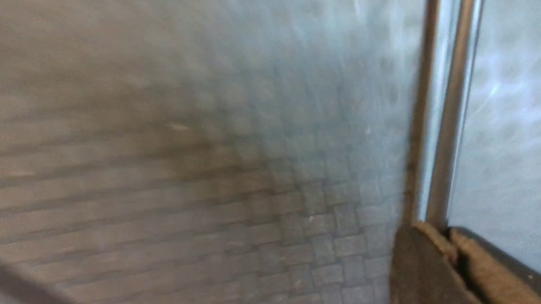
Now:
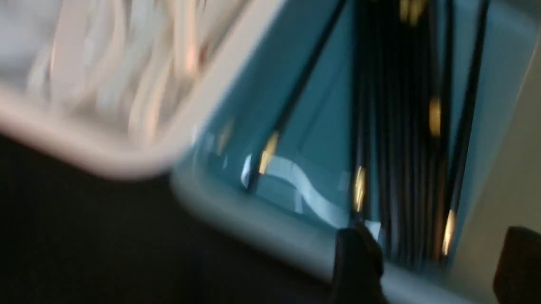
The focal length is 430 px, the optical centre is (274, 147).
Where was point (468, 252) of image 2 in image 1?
out of view
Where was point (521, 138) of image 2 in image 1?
out of view
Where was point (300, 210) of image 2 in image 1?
out of view
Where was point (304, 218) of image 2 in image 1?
out of view
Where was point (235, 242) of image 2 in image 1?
out of view
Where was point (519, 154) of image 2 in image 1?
out of view
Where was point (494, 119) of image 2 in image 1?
out of view
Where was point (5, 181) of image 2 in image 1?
out of view
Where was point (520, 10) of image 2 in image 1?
out of view
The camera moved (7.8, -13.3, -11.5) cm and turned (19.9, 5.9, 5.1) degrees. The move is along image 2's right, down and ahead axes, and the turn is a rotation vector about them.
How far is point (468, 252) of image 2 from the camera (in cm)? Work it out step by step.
In image 1: out of view, so can't triangulate
Depth by eye ~ 31.8 cm
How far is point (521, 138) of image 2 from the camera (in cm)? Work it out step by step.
In image 1: out of view, so can't triangulate
Depth by eye ~ 33.4 cm
